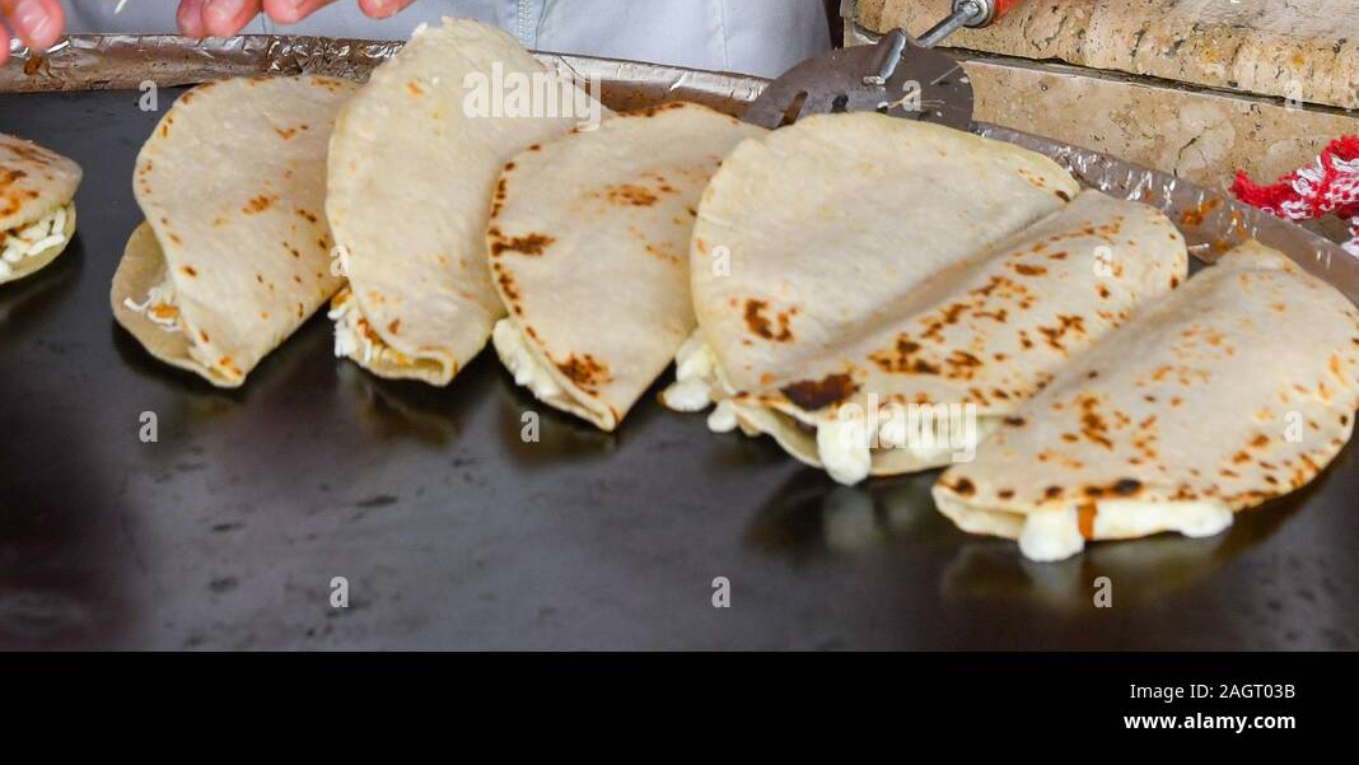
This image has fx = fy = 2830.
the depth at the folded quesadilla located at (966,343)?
1.122 meters
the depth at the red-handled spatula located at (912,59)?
1.346 meters
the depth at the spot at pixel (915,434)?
1.081 meters
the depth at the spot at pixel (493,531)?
1.064 meters
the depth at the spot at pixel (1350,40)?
1.558 meters
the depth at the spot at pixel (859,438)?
1.073 meters
